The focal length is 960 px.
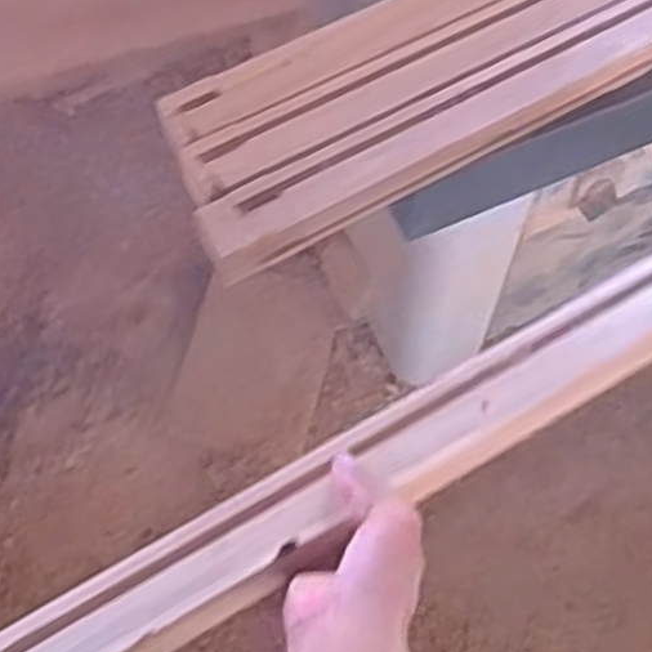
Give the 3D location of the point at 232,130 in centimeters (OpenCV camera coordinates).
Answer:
(-7.5, -15.8, 77.6)

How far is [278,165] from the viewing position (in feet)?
2.507

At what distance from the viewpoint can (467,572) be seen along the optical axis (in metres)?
1.438

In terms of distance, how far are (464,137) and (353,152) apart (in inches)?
3.67

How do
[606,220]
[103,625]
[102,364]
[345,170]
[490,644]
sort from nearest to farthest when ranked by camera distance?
[103,625]
[345,170]
[606,220]
[490,644]
[102,364]

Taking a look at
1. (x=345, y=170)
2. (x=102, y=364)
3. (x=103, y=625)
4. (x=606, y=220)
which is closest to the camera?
(x=103, y=625)

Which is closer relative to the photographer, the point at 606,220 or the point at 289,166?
the point at 289,166

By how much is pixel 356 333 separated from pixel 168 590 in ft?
3.342

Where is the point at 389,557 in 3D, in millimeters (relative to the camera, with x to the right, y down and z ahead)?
(36, 130, 548)

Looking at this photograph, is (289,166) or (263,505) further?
(289,166)

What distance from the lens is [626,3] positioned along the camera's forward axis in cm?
82.4

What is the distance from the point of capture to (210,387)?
1581mm

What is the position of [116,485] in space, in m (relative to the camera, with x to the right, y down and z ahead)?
(-0.326, 0.247, 1.529)

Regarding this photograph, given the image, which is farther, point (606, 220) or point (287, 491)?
point (606, 220)

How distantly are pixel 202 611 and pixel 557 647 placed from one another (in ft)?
3.118

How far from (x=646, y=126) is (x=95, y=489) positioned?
1.010m

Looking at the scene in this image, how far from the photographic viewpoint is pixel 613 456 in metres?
1.496

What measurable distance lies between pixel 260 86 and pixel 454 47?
169 mm

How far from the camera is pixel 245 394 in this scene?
62.09 inches

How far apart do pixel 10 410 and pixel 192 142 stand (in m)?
0.878

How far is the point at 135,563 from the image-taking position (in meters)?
0.596

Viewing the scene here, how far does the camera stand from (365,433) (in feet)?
2.051

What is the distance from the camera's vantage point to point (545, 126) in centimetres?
83.1
